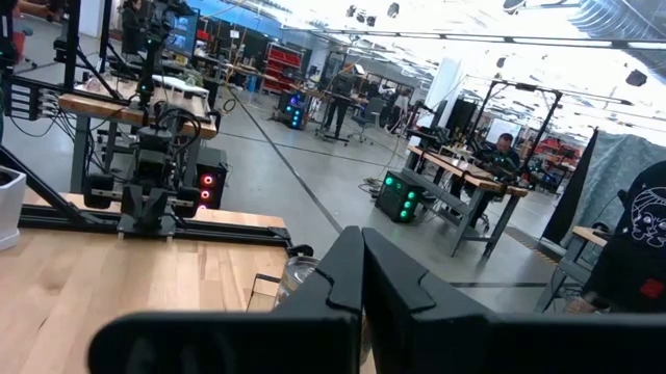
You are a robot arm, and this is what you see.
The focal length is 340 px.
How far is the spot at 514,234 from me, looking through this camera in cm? 480
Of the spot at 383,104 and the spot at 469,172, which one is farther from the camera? spot at 383,104
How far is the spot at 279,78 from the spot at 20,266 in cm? 537
